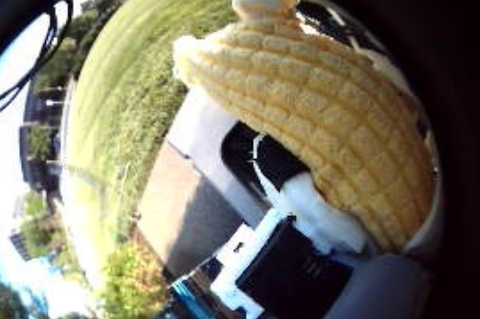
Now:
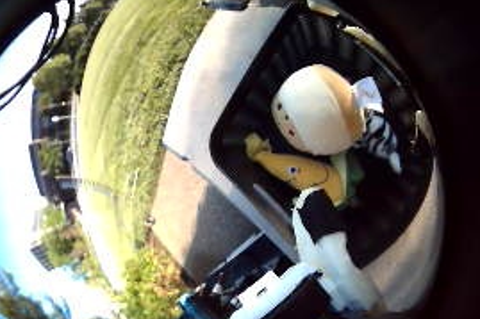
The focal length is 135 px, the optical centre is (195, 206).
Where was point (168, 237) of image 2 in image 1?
[153, 234]
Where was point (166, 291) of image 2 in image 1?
[147, 287]
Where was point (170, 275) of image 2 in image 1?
[152, 271]
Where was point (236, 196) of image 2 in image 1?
[232, 192]
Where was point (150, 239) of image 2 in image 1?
[134, 235]
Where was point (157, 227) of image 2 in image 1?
[143, 223]
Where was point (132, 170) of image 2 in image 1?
[123, 163]
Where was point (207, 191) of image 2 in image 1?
[197, 191]
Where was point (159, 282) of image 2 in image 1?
[140, 278]
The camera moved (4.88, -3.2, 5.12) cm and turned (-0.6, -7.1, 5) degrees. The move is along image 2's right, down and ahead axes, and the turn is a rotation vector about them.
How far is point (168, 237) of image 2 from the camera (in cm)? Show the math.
In image 1: (153, 234)
Lens distortion: small
Corrected for the turn = (153, 234) rotated by (0.6, 7.1, -5) degrees = (173, 234)
Shift in x = 173 - 168 = 5 px, too small to triangulate
Depth ≈ 180.0 cm
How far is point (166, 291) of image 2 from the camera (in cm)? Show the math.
In image 1: (147, 287)
Lens distortion: too large to triangulate
Depth ≈ 173.8 cm
